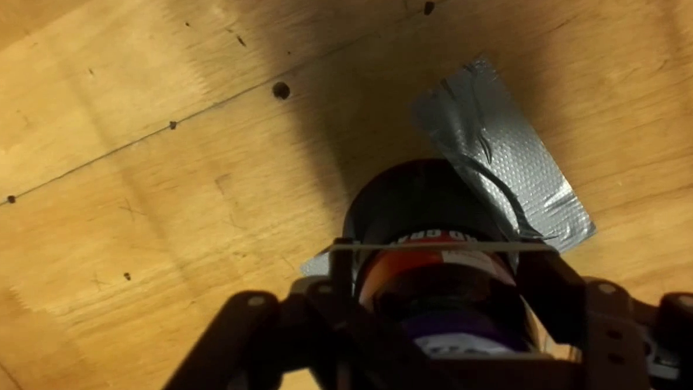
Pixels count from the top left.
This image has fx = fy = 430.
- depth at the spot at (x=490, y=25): 21.8 cm
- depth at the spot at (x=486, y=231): 19.1 cm
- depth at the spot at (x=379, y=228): 20.6 cm
